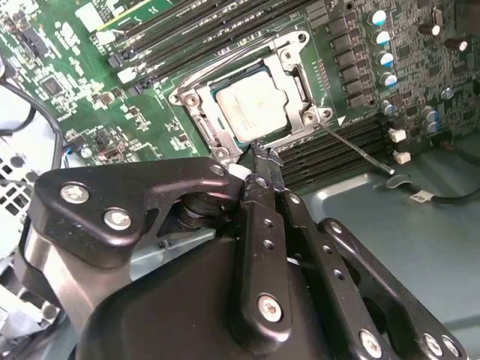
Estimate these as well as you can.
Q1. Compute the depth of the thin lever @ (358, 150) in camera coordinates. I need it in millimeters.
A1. 228 millimeters

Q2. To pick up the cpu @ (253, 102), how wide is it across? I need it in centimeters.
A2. 4.2 centimeters

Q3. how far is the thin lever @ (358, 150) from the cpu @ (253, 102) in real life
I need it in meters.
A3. 0.090 meters

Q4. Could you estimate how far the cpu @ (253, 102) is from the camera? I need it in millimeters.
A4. 204 millimeters

